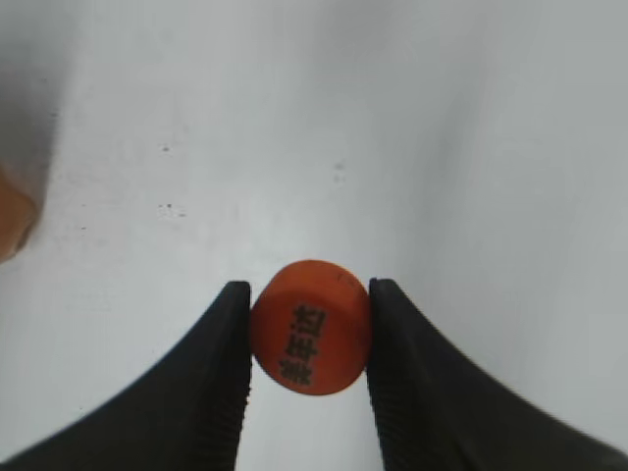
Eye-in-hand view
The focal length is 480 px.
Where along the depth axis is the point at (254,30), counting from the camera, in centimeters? The distance between the lens and the point at (254,30) is 28.9 cm.
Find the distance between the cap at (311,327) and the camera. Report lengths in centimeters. The camera sees the cap at (311,327) at a depth of 11.0 cm.
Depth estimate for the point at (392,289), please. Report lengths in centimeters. The point at (392,289) appears at a camera distance of 11.1 cm.
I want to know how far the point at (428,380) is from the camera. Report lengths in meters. Looking through the camera, the point at (428,380) is about 0.076 m away.
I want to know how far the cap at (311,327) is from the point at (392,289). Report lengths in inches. Taking depth into account, the cap at (311,327) and the point at (392,289) are 0.8 in apart.
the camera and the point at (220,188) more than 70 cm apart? no
